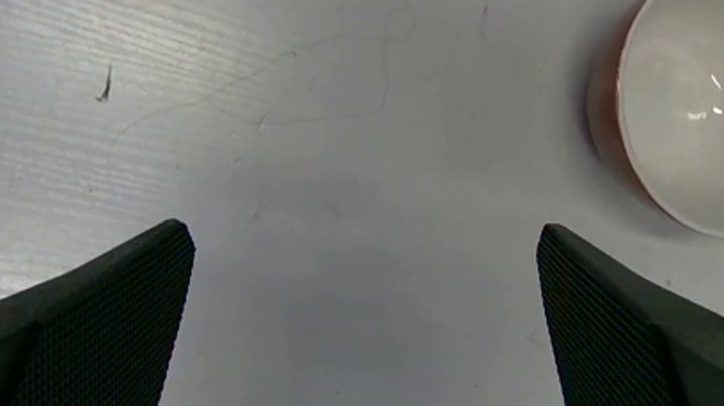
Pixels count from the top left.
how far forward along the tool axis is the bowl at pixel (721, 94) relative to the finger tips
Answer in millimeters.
160 mm
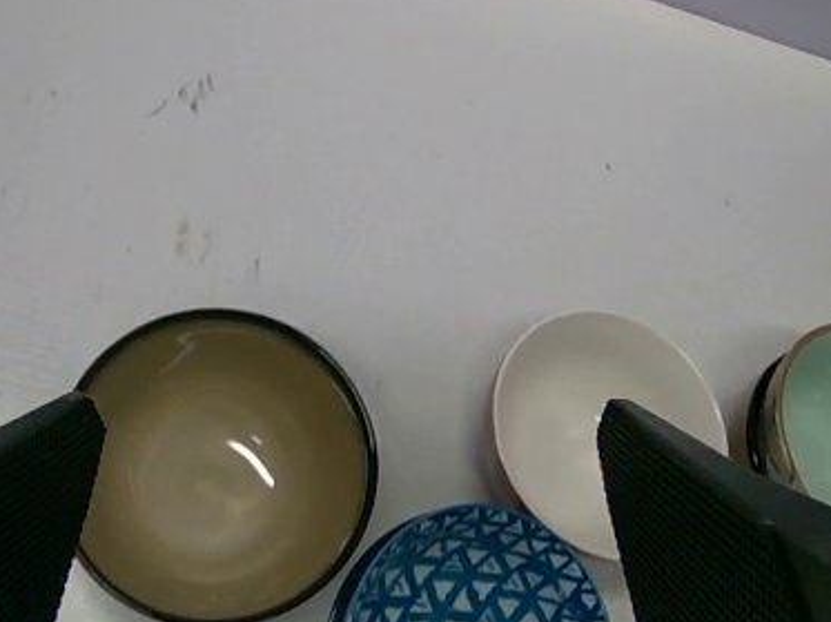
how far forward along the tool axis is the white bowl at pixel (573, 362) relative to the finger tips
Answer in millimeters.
174 mm
